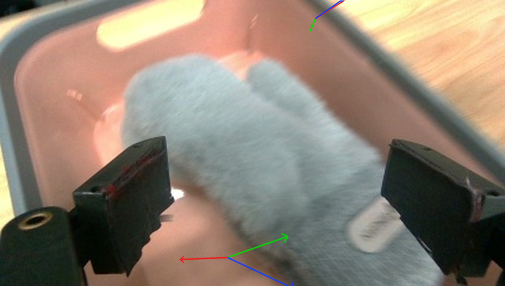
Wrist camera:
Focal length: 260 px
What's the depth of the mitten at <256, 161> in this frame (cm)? Approximately 12.1 centimetres.
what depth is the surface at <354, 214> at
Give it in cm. Approximately 11.1 centimetres.
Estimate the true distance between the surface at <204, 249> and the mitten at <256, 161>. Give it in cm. Approximately 8.9 centimetres.
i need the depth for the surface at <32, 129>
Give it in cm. Approximately 14.0 centimetres.
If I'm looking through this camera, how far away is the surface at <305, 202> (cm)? Approximately 11.7 centimetres.
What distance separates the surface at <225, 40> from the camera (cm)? Approximately 24.0 centimetres.
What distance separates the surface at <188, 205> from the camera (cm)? Approximately 18.6 centimetres.
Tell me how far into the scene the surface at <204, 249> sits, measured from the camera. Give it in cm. Approximately 17.4 centimetres.
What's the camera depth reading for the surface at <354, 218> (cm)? Approximately 11.0 centimetres.
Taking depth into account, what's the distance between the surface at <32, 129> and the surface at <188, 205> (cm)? Approximately 10.2 centimetres.
